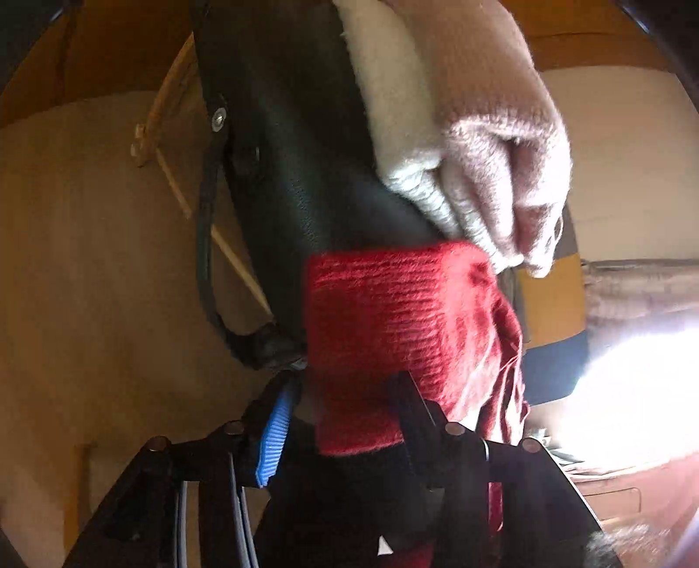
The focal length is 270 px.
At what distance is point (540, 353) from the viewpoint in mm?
1009

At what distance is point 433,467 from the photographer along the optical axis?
0.064 meters

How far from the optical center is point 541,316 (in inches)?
37.95

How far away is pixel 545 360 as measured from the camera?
1.008m

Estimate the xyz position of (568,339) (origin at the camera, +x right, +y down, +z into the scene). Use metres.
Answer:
(1.062, 0.165, 0.938)

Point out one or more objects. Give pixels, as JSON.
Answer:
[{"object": "sweater", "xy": [393, 315]}]

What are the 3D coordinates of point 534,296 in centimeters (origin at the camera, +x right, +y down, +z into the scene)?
(82.6, -3.6, 95.7)

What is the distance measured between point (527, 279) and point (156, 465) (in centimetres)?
123.6

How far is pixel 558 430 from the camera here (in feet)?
4.167

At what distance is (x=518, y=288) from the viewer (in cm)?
93.2

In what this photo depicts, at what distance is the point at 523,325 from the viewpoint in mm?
928

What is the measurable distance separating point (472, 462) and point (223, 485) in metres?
0.066

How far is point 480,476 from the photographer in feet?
0.177

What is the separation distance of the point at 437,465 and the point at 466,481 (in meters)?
0.011
